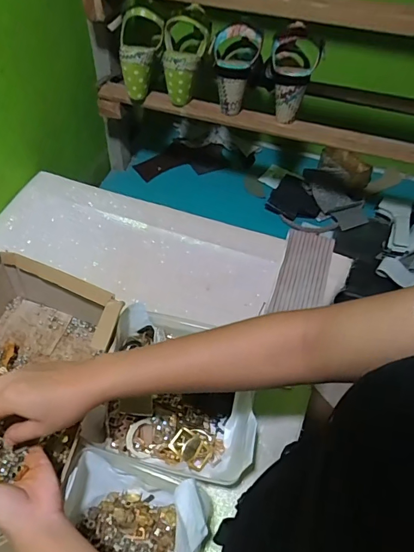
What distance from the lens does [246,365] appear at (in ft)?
1.24

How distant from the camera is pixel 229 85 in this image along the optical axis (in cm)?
74.6

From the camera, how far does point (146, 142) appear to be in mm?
1151

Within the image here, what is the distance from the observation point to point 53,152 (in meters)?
0.92

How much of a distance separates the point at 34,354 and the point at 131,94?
1.702 ft

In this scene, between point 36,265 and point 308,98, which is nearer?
point 36,265

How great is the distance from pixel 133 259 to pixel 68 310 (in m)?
0.15

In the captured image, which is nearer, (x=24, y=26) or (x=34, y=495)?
(x=34, y=495)

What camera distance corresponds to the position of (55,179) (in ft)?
2.68

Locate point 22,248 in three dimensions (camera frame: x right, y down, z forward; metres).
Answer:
(-0.327, -0.047, 0.716)

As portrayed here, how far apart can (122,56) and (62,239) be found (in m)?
0.34

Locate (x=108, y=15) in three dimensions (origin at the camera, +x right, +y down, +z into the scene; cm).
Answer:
(-17.9, -46.6, 76.6)

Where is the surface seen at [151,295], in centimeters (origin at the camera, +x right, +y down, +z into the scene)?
(-9.4, 3.4, 68.9)

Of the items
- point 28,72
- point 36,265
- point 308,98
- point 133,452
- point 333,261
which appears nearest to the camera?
point 133,452

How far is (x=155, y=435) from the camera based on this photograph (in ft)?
1.67

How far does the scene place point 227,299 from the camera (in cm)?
69.6

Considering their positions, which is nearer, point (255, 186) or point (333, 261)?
point (333, 261)

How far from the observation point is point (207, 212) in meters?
1.04

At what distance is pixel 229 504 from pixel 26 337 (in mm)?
373

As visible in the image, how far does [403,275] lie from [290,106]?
0.41 metres

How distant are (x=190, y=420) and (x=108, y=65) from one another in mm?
729

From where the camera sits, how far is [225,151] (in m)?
1.15

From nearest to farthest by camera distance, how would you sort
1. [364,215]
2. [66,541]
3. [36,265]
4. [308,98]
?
1. [66,541]
2. [36,265]
3. [308,98]
4. [364,215]
